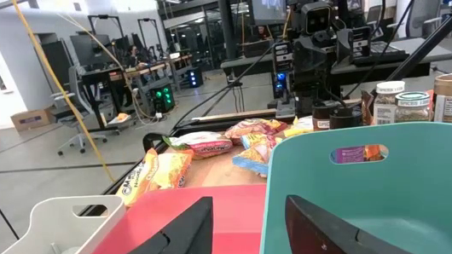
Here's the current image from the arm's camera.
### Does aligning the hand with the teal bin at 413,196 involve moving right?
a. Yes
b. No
a

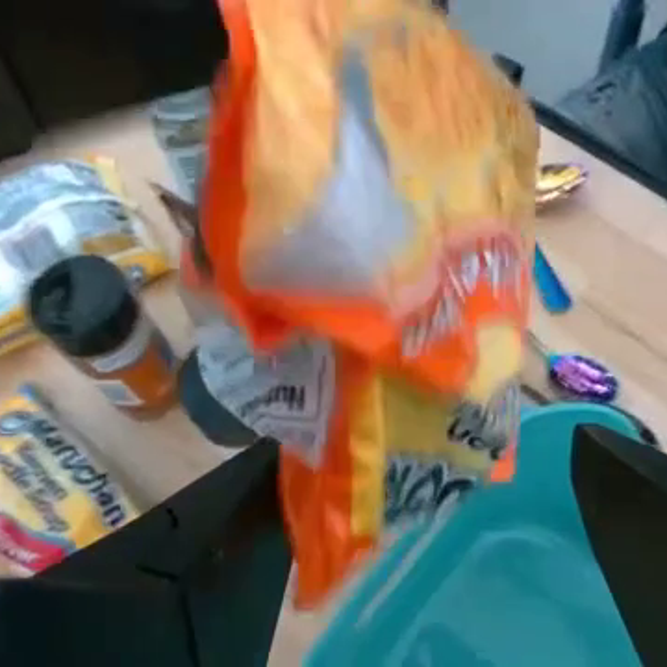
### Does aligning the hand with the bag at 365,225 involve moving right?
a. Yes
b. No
b

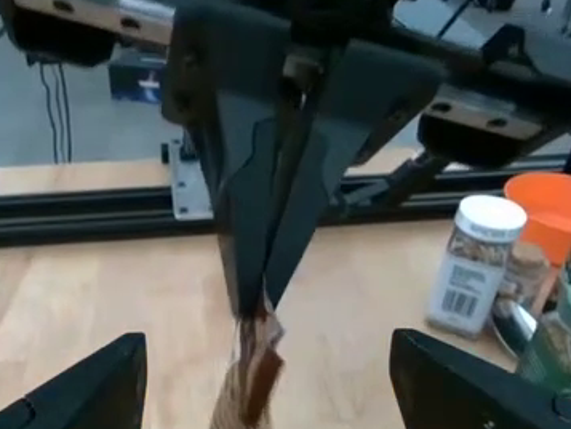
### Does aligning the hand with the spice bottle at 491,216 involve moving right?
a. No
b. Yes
b

